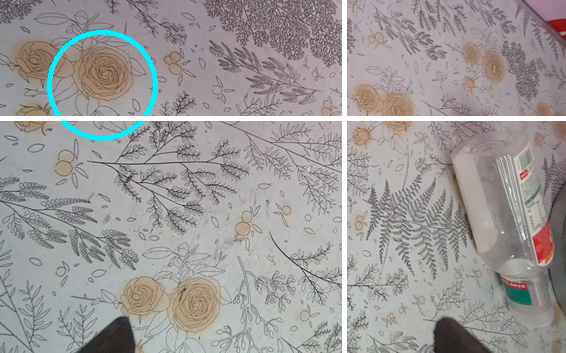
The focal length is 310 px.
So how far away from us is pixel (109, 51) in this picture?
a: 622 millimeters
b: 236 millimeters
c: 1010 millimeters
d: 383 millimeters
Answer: b
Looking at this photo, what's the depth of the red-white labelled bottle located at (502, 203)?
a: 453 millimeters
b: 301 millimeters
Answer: b
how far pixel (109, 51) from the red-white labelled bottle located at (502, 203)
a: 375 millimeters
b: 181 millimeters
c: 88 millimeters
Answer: a
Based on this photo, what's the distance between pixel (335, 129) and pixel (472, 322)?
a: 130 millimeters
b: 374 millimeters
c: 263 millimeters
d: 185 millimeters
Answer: c
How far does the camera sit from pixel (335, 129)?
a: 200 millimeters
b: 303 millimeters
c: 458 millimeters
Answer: b
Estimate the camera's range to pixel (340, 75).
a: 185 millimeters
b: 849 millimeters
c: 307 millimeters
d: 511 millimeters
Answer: c
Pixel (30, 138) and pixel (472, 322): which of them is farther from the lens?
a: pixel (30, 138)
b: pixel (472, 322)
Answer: b
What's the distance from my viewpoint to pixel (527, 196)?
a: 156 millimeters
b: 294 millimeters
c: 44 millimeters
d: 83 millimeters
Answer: b
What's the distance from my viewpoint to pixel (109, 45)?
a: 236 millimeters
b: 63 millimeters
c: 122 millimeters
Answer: a
